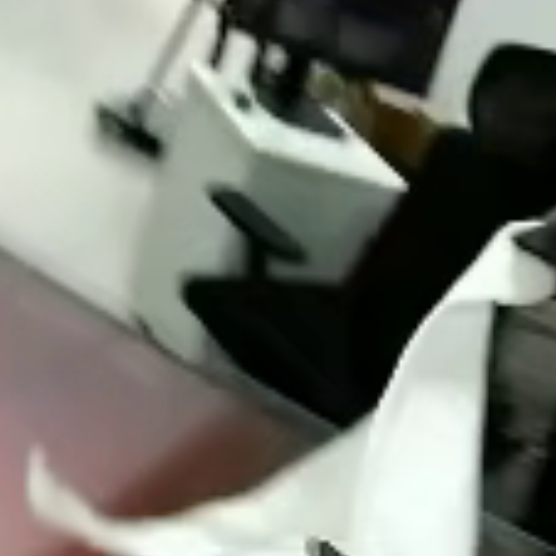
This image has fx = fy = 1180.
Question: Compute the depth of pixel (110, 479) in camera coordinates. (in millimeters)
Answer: Relative to the camera, pixel (110, 479) sits at a depth of 1063 millimeters.

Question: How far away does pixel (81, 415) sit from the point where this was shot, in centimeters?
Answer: In this image, the depth of pixel (81, 415) is roughly 113.2 centimeters.

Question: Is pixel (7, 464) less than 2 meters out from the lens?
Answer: yes

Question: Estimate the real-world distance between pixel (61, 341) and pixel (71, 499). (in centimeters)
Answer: The segment joining pixel (61, 341) and pixel (71, 499) has a length of 25.9 centimeters.

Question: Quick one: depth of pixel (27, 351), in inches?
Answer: Measured from the camera, pixel (27, 351) is 46.9 inches away.

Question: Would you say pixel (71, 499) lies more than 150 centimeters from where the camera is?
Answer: no

